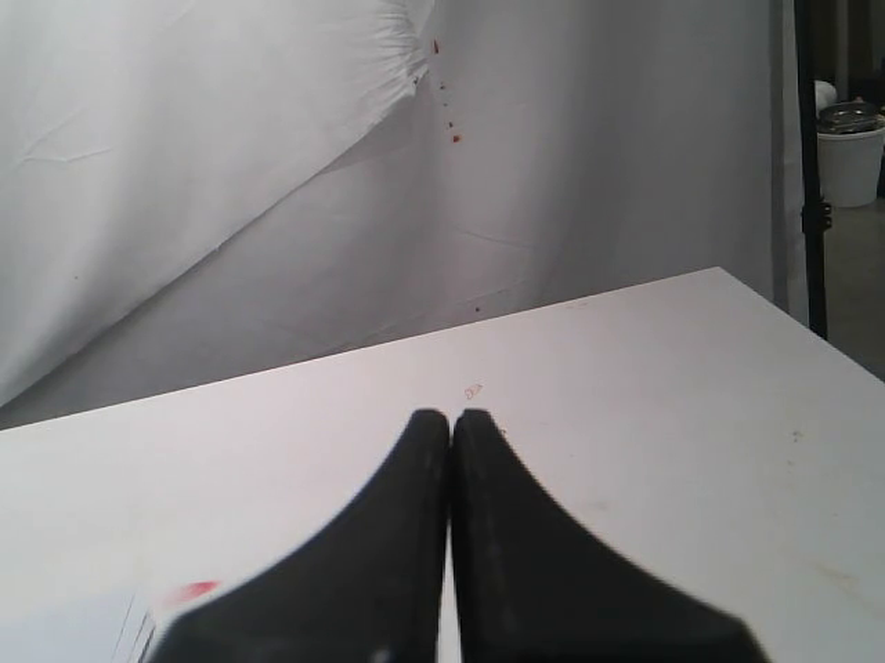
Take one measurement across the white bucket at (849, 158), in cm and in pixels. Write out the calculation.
True span ~ 26.0 cm
Opposite edges: (851, 134), (856, 205)
Apparent span = sqrt((856 - 851)**2 + (205 - 134)**2) = 71 px
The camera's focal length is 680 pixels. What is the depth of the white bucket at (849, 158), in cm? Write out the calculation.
Distance = focal length * true span / apparent span = 680 * 26.0 / 71 = 249.0 cm
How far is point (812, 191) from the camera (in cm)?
92.3
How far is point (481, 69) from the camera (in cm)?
89.2
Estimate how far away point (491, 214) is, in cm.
96.7
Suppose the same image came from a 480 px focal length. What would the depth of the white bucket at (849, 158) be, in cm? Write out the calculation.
Distance = focal length * true span / apparent span = 480 * 26.0 / 71 = 175.8 cm
